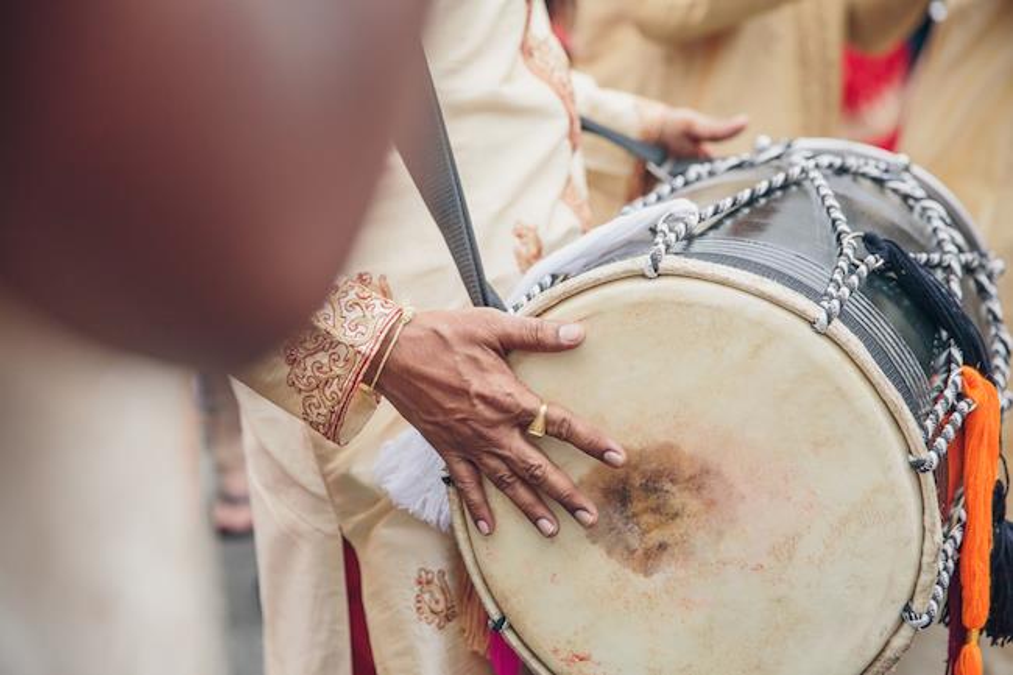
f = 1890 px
| more distant of the spot at (94, 21) / the embroidered sleeve cuff | the embroidered sleeve cuff |
| depth of the gold bangle @ (390, 346) | 1.26 m |
| spatial distance the gold bangle @ (390, 346) to the embroidered sleeve cuff @ (329, 362) | 0.04 m |
| the spot at (801, 471) minus the spot at (111, 8) depth | 0.51 m |
